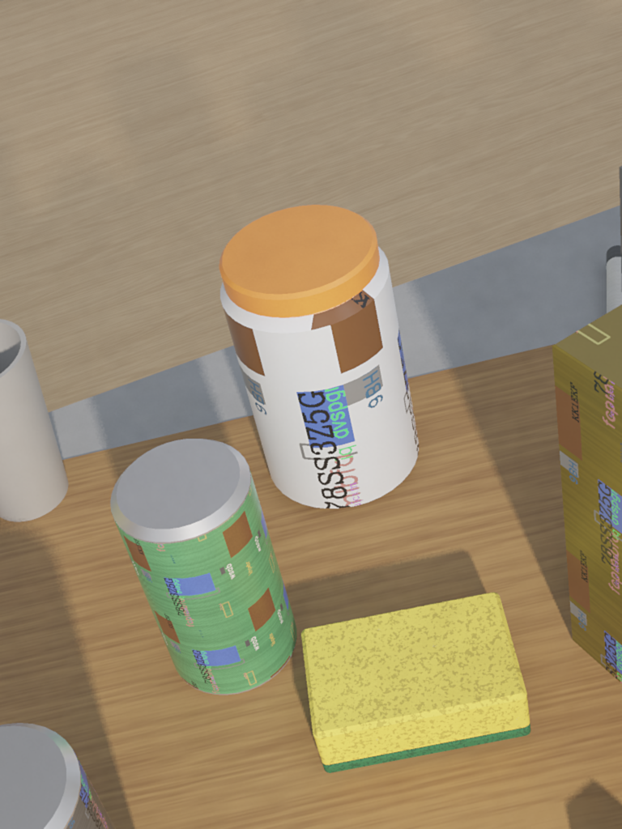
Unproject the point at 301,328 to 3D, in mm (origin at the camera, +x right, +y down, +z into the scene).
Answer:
(-5, -43, 622)

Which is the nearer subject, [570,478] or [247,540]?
[570,478]

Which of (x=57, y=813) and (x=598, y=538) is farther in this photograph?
(x=598, y=538)

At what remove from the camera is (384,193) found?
2.420 m

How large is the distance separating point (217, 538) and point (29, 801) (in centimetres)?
14.4

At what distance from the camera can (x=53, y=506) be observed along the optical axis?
755mm

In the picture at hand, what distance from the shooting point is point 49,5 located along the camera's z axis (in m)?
3.441

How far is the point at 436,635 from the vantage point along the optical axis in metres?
0.595

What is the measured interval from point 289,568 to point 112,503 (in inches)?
5.65

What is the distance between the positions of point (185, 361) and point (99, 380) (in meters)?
0.151

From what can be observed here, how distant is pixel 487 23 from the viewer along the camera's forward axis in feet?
9.439

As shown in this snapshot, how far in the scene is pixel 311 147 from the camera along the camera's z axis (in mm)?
2601

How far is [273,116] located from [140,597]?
2.174m

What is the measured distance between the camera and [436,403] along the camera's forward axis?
76.5 cm

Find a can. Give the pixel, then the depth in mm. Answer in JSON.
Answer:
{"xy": [206, 564], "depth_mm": 563}

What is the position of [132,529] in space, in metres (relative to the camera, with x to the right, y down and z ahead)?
(-0.080, 0.051, 0.558)

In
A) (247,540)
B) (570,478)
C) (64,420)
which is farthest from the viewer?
(64,420)

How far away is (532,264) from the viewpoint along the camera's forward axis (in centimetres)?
85.4
